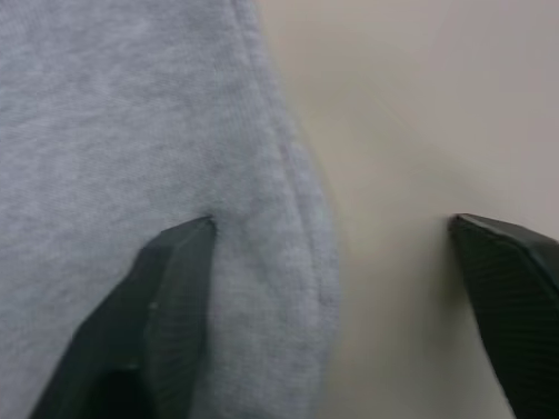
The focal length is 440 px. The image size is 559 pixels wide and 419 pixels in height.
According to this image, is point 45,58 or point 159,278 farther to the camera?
point 45,58

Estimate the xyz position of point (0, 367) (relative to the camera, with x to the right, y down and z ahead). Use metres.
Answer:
(-0.061, 0.034, 0.096)

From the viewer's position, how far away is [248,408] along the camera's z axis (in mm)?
82

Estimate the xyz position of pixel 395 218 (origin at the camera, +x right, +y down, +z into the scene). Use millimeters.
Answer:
(26, 2, 100)

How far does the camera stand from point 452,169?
101 mm

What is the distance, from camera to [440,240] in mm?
99

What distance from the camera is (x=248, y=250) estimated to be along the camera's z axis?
0.298 feet

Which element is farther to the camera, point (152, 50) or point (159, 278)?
point (152, 50)

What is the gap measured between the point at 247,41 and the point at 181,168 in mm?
32

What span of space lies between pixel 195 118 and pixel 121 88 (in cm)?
2.0

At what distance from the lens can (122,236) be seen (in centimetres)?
9.7

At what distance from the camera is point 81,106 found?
0.102 m

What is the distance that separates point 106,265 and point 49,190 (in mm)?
23

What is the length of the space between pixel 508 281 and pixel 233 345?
0.168 feet

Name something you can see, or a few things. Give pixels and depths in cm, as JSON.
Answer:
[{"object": "sock", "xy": [118, 152], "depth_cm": 10.0}]

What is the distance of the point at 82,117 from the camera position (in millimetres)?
102

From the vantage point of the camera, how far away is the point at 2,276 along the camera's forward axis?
10.0 cm
